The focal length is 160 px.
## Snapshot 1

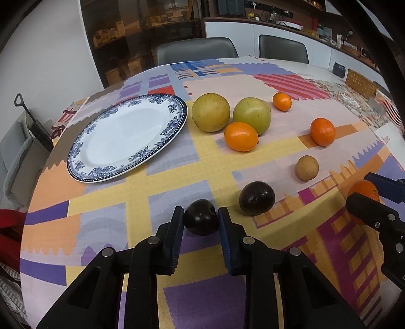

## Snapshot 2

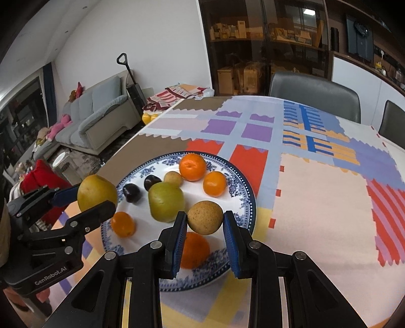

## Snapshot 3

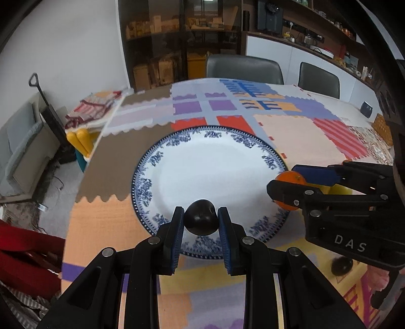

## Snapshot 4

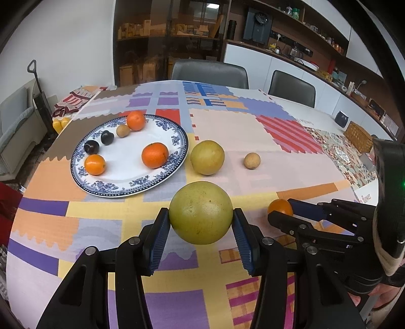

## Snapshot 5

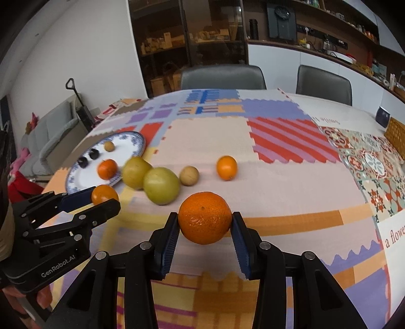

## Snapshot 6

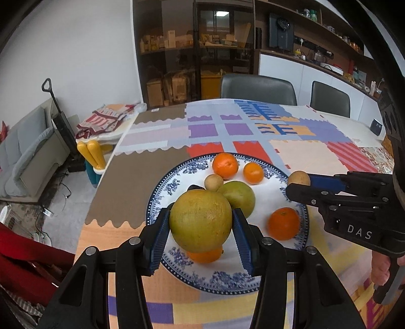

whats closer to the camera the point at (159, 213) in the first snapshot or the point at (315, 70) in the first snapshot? point at (159, 213) in the first snapshot
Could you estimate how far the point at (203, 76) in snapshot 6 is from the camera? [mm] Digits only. 965
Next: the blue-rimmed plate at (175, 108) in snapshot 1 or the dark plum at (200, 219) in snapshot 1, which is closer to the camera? dark plum
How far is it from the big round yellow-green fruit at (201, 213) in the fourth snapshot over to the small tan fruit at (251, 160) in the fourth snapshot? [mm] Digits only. 179
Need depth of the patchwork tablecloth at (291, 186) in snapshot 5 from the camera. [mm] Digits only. 200
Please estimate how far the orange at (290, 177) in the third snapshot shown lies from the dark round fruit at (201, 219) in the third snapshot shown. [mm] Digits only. 100
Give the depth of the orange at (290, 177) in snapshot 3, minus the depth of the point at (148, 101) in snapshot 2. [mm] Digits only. -1116
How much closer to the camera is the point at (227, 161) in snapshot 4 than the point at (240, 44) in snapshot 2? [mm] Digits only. 538
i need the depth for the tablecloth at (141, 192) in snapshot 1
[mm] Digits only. 150
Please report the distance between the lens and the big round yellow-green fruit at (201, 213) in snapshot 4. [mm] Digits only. 91
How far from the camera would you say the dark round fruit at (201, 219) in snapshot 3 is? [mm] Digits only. 105
